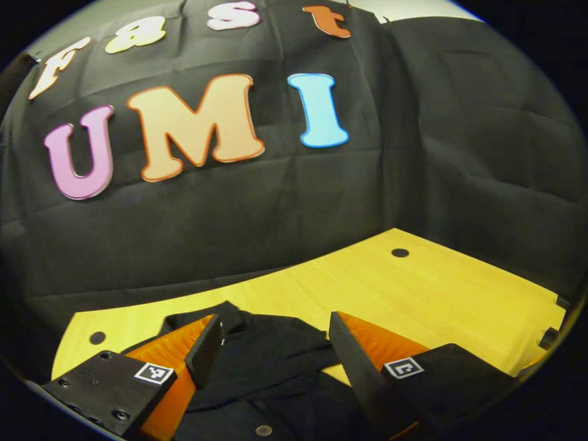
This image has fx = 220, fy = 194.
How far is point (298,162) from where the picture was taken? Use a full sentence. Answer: Point (298,162) is at a depth of 0.561 m.
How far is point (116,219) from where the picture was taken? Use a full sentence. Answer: Point (116,219) is at a depth of 0.463 m.
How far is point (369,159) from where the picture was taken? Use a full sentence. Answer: Point (369,159) is at a depth of 0.580 m.
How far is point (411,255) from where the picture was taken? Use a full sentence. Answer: Point (411,255) is at a depth of 0.518 m.
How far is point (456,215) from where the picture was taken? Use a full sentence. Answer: Point (456,215) is at a depth of 0.612 m.
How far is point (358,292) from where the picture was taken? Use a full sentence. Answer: Point (358,292) is at a depth of 0.428 m.
